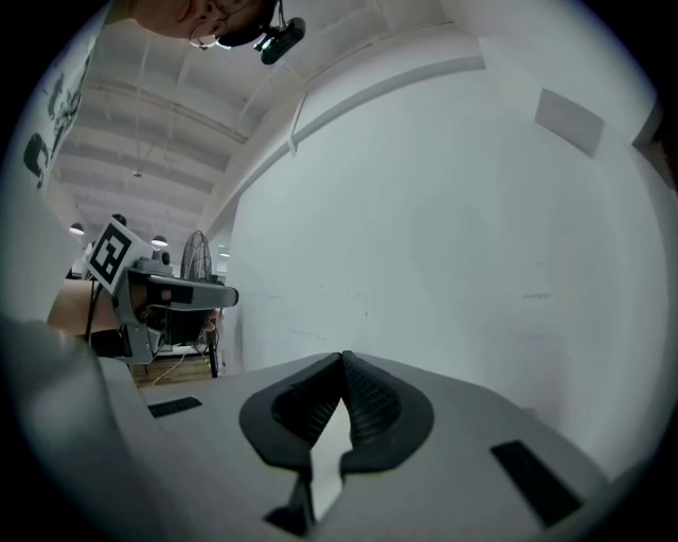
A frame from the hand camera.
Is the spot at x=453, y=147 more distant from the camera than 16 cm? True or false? true
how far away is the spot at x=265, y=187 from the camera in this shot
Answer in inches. about 47.6 in
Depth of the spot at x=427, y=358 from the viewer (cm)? about 37.0 cm
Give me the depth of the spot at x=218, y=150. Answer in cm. about 236.9 cm
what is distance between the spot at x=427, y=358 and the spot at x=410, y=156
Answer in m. about 0.661 m
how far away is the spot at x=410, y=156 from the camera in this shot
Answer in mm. about 480 mm
